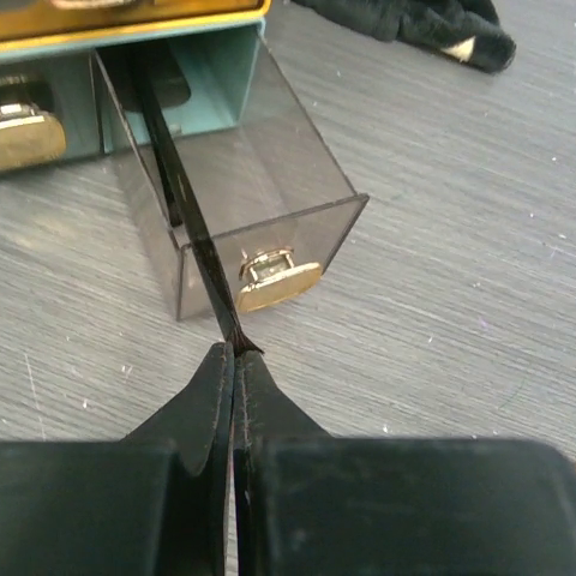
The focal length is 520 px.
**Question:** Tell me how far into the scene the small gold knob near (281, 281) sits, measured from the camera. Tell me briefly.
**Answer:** 211 millimeters.

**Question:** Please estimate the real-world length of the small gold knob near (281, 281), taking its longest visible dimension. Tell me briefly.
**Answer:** Roughly 32 millimeters at its longest.

